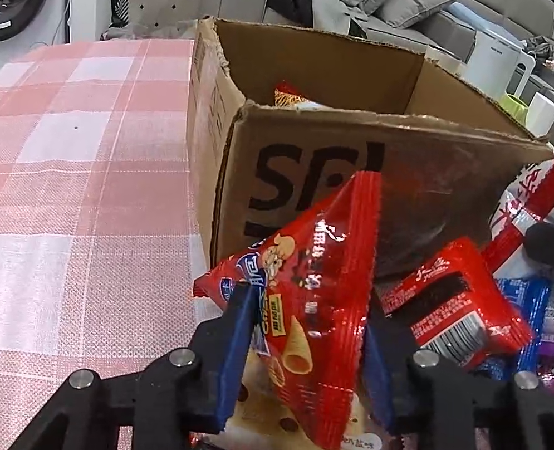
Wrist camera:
The open cardboard box at <314, 156> sits 6.1 inches from the camera.
Of the pink checked tablecloth at <53, 200> and the spot at pixel <489, 58>, the one in front from the camera's view is the pink checked tablecloth at <53, 200>.
The photo places the red triangular crisp bag at <320, 295> at a depth of 4.1 inches.
